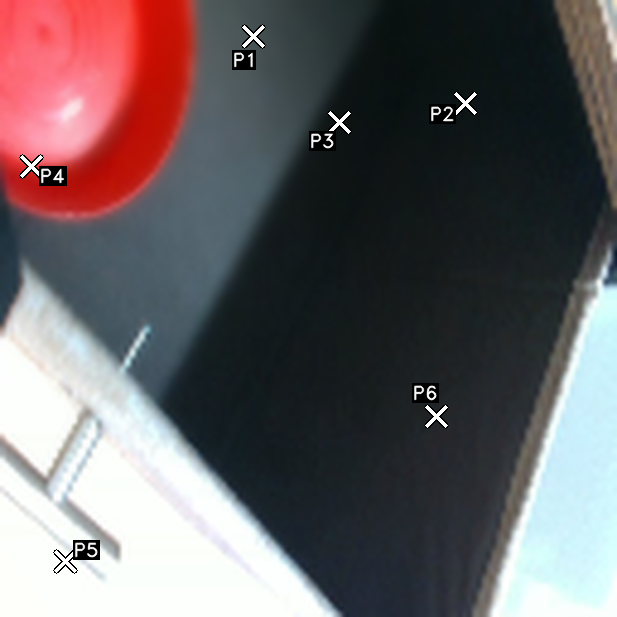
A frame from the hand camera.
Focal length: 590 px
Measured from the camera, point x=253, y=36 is 14 in away.
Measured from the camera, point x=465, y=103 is 14 in away.
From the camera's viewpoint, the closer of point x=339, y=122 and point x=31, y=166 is point x=31, y=166.
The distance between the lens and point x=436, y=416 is 11 in.
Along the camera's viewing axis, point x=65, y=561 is 14 in out.
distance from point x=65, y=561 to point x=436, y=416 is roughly 9 in
